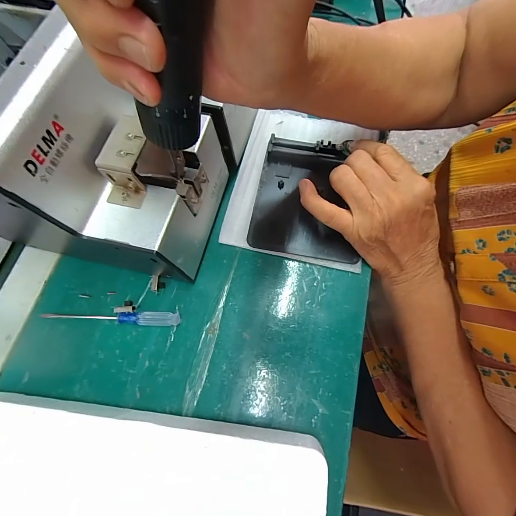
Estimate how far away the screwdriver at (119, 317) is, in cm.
24.4
